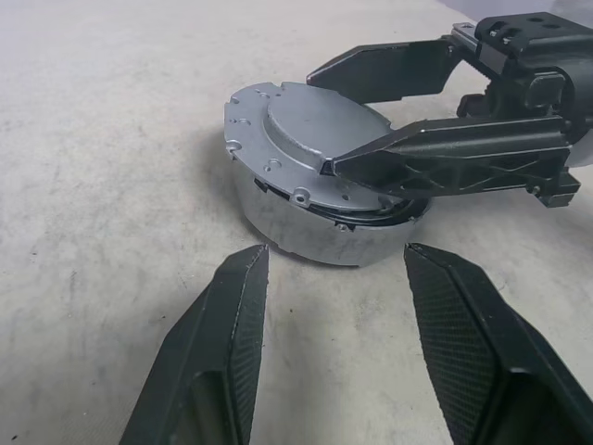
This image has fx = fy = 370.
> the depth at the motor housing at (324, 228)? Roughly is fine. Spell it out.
Fourteen centimetres
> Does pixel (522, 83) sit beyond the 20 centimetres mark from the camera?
No
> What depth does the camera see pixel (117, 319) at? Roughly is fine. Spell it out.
Thirteen centimetres
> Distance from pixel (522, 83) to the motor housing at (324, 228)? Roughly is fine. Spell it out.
Nine centimetres
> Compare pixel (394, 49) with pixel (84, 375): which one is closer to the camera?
Pixel (84, 375)
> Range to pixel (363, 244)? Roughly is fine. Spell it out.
Fourteen centimetres
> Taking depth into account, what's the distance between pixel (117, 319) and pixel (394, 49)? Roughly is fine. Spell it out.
Sixteen centimetres
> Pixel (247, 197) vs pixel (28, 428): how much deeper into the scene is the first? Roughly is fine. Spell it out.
Five centimetres
